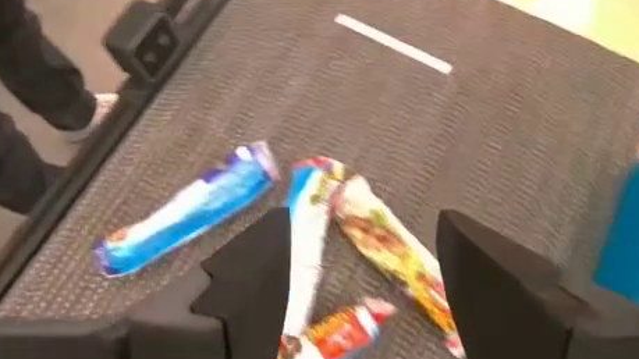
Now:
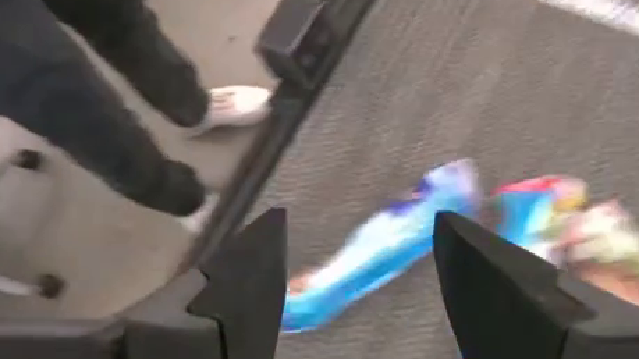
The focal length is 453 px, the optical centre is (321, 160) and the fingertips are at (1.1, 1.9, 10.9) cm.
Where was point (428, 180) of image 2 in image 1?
[234, 156]
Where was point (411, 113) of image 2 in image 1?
[233, 107]
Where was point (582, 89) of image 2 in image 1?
[362, 97]
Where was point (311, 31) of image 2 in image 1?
[152, 33]
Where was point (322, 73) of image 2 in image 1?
[165, 70]
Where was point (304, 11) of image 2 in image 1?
[147, 17]
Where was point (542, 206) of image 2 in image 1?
[315, 177]
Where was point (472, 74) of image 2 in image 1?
[284, 80]
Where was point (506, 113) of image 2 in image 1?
[304, 111]
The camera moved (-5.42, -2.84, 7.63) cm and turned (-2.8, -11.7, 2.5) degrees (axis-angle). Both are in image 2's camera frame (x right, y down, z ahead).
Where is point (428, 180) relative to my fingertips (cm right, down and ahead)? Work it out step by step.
Same point in image 1: (234, 156)
Lens distortion: small
Corrected for the turn = (234, 156) rotated by (2.8, 11.7, -2.5) degrees = (327, 136)
Parallax in x = 327 - 428 = -101 px
Pixels from centre = 327 - 321 = 6 px
Depth = (focal length * move right - pixels from centre * move ahead) / parallax = (453 * (-5.42) - 6 * 7.63) / (-101) = (-2455.26 - 45.78) / (-101) = -2501.04 / (-101) = 24.8 cm
Right of the camera = (x - centre x) * depth / focal length = (428 - 321) * 24.8 / 453 = 5.9 cm
Down from the camera = (y - centre y) * depth / focal length = (180 - 160) * 24.8 / 453 = 1.1 cm
From the fingertips = (right, down, depth) - fingertips = (5.9, 1.1, 24.8) - (1.1, 1.9, 10.9) = (4.8, -0.8, 13.9) cm
Is that point where the fingertips would close? no
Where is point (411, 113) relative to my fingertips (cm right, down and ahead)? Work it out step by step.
Same point in image 1: (233, 107)
Lens distortion: small
Corrected for the turn = (233, 107) rotated by (2.8, 11.7, -2.5) degrees = (324, 87)
Parallax in x = 324 - 411 = -87 px
Pixels from centre = 324 - 321 = 3 px
Depth = (focal length * move right - pixels from centre * move ahead) / parallax = (453 * (-5.42) - 3 * 7.63) / (-87) = (-2455.26 - 22.89) / (-87) = -2478.15 / (-87) = 28.5 cm
Right of the camera = (x - centre x) * depth / focal length = (411 - 321) * 28.5 / 453 = 5.7 cm
Down from the camera = (y - centre y) * depth / focal length = (113 - 160) * 28.5 / 453 = -3.0 cm
From the fingertips = (right, down, depth) - fingertips = (5.7, -3.0, 28.5) - (1.1, 1.9, 10.9) = (4.6, -4.9, 17.6) cm
Is that point where the fingertips would close? no
